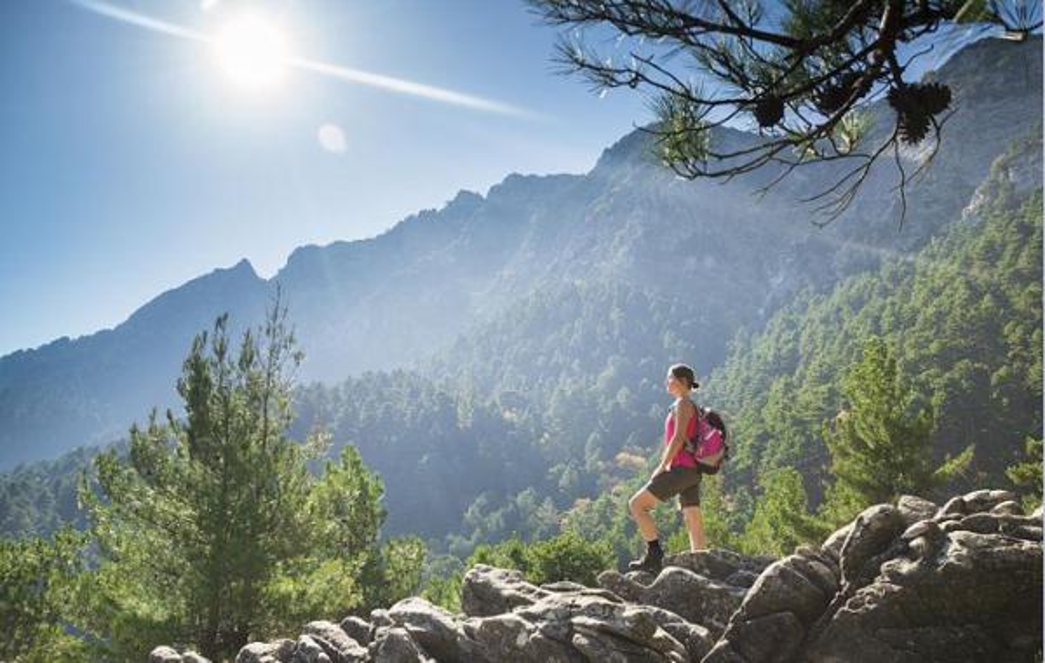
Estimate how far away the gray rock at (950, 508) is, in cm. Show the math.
Endpoints: (934, 516), (966, 508)
Real size: about 37.1 cm
Size in the image = sqrt((966 - 934)^2 + (516 - 508)^2) = 33 px
Focal length: about 600 px
Distance = focal length * real size / size in the image = 600 * 37.1 / 33 = 674.5 cm
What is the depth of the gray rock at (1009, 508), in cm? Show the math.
Endpoints: (990, 511), (1024, 511)
Real size: about 35.8 cm
Size in the image = 1024 - 990 = 34 px
Distance = focal length * real size / size in the image = 600 * 35.8 / 34 = 631.8 cm
